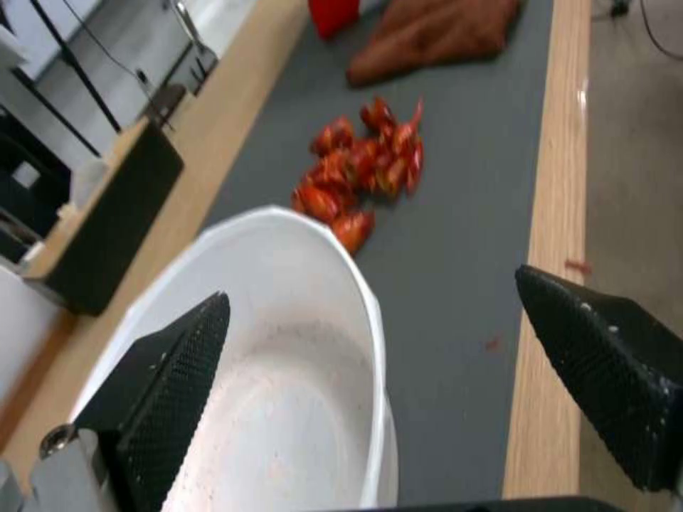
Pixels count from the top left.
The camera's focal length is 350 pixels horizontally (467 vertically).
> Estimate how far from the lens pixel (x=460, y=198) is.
About 310 mm
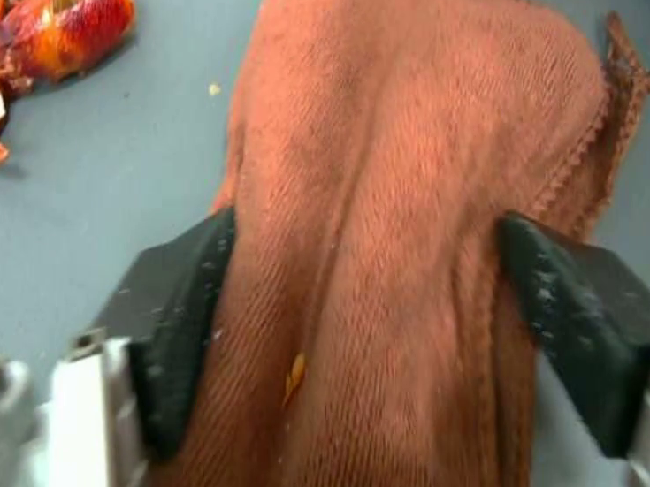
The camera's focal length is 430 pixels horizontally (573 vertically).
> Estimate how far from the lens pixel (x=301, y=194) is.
About 111 mm
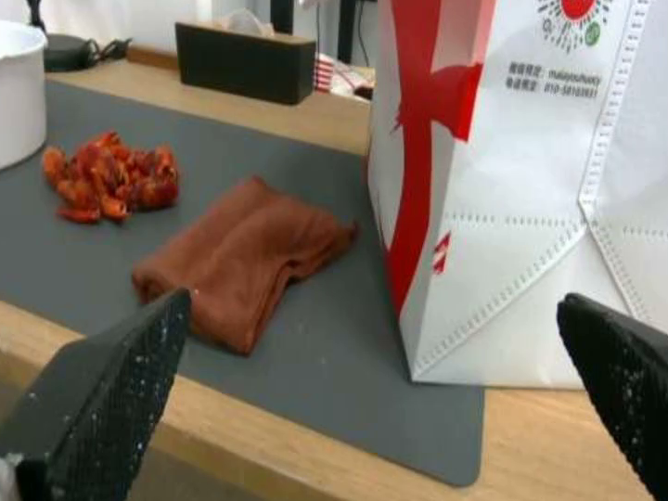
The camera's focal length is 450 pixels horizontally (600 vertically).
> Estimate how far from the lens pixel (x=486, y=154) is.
About 261 mm
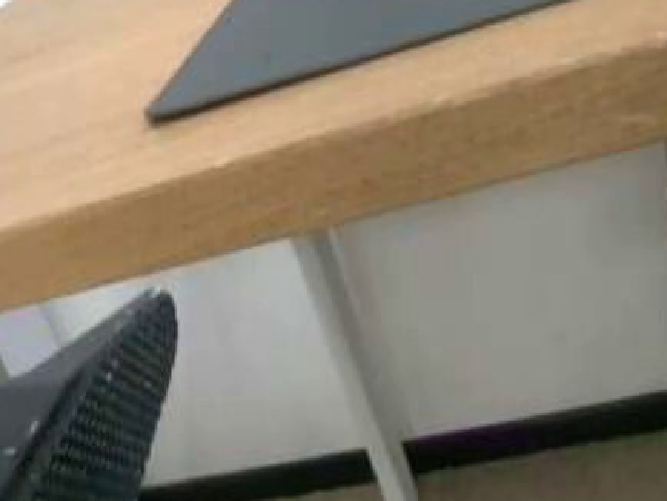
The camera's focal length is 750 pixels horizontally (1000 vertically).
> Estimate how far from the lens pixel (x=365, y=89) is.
About 221 mm
